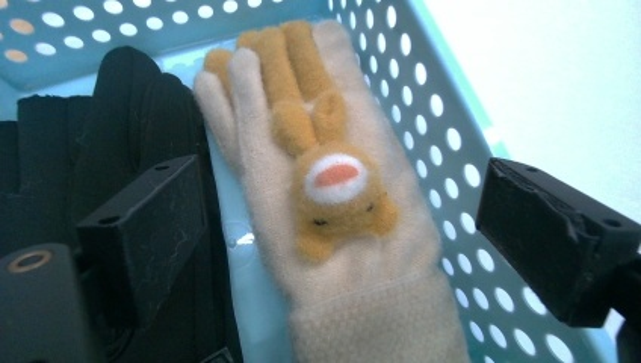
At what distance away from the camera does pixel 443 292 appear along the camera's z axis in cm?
13.5

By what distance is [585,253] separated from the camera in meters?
0.060

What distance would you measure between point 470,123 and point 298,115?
7.2 centimetres

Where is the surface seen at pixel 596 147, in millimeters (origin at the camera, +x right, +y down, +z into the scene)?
(172, -21, 203)

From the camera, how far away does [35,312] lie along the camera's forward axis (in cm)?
5.4

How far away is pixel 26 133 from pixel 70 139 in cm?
2.0

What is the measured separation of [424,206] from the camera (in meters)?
0.148

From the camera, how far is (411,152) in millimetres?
153

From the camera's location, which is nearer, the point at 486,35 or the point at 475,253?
the point at 475,253

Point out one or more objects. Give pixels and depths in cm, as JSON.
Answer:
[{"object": "black glove", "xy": [142, 114], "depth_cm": 16.1}, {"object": "light blue perforated basket", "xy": [445, 114], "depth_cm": 12.5}, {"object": "cream glove", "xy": [356, 250], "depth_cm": 13.4}]

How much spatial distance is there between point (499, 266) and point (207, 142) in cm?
14.6

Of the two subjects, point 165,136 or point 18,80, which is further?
point 18,80

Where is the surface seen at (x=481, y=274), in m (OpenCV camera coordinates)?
(0.056, 0.032, 0.114)

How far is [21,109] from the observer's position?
0.154 meters

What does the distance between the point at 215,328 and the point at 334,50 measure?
14.7cm

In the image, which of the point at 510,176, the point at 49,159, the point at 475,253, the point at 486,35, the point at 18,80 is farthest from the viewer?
the point at 486,35

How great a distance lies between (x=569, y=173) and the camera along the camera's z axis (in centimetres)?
19.7

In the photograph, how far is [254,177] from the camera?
0.145 metres
